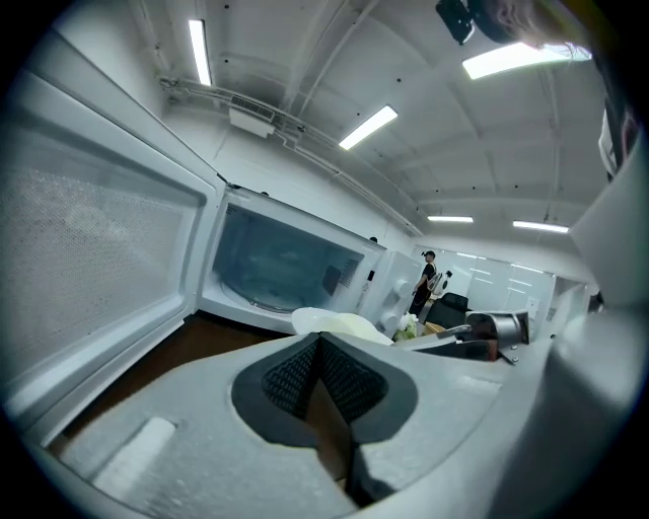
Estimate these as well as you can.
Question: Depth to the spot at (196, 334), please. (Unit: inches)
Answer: approximately 7.9in

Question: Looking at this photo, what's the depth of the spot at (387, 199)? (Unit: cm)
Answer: approximately 387.7cm

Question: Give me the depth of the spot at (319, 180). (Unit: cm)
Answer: approximately 344.7cm

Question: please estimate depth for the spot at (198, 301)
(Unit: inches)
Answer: approximately 9.0in

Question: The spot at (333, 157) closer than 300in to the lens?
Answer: yes

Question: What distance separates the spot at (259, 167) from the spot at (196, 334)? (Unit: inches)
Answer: approximately 143.0in

